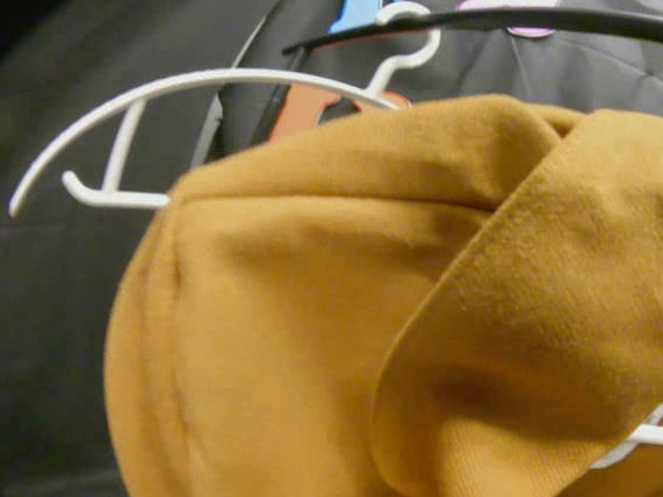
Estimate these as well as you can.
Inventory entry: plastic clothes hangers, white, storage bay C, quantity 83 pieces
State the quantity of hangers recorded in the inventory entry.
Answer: 83 pieces
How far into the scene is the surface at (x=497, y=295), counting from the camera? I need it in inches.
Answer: 2.3 inches
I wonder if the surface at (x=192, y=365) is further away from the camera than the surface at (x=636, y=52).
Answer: no
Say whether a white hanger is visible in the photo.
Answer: Yes, it is.
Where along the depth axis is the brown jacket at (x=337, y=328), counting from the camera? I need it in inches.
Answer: 3.8 inches
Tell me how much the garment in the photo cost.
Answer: I can't tell the garment's price from the photo.
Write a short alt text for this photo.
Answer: A mustard-brown garment hanging on a white plastic hanger against a dark fabric background.
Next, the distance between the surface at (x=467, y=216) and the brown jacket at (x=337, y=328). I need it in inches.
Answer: 1.8 inches
